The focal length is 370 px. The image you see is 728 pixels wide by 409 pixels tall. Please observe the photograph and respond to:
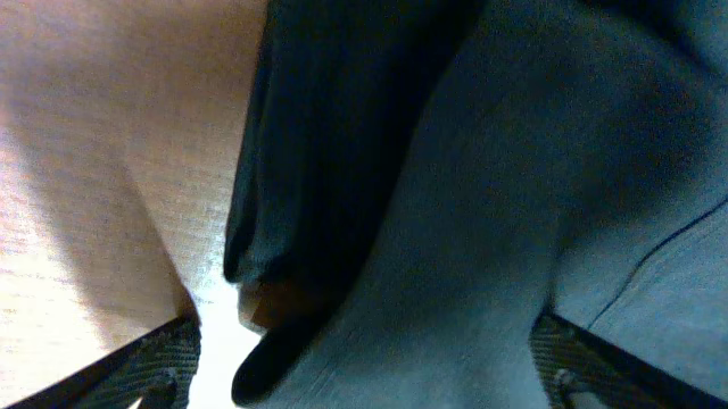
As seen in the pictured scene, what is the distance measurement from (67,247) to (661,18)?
0.140 metres

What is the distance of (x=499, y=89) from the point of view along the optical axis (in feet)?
0.263

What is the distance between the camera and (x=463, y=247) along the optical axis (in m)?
0.096

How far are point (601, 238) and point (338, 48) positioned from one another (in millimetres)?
90

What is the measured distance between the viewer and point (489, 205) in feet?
0.302

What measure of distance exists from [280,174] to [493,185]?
0.166 feet

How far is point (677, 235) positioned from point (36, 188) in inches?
6.48

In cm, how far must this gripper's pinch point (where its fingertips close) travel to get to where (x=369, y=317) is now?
0.5

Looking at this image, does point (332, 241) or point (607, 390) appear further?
point (332, 241)

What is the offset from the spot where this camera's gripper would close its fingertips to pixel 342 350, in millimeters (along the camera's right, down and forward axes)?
(-5, 5, 4)

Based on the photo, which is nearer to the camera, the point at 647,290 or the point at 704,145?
the point at 704,145

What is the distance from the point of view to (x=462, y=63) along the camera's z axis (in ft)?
0.250

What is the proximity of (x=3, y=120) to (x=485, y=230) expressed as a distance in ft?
0.340

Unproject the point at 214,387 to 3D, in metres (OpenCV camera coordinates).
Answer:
(-0.044, 0.053, 0.107)

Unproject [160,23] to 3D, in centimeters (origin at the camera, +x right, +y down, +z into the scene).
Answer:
(-3.7, -3.3, 6.6)

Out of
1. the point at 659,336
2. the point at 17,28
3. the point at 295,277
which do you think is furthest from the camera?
the point at 659,336

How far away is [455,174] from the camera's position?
0.284 feet

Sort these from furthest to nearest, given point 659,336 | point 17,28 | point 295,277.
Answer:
point 659,336, point 295,277, point 17,28

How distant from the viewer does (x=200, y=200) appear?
82 mm

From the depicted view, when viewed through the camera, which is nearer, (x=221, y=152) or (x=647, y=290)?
(x=221, y=152)

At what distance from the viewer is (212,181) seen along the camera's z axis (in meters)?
0.081

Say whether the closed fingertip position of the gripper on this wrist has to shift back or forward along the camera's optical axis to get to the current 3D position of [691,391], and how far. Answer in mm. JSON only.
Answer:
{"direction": "back", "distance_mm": 37}

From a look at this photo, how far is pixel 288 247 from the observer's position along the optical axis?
0.288 ft

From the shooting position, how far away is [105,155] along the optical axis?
7.4 cm

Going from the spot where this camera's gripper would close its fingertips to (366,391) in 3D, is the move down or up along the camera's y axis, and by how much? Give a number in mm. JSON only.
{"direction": "down", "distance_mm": 21}

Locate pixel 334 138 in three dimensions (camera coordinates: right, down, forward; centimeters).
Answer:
(-0.7, -1.5, 8.0)

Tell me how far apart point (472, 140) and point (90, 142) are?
0.261ft
